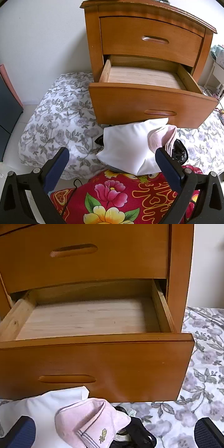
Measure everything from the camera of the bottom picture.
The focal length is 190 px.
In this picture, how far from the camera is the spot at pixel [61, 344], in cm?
25.0 cm.
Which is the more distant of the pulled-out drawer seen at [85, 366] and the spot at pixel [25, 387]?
The spot at pixel [25, 387].
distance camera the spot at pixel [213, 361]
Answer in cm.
53.9 cm.
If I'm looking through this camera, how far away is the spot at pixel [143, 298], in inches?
20.7 in.
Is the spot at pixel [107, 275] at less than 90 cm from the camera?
Yes.
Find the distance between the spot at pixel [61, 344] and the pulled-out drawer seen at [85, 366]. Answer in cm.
5.0 cm.
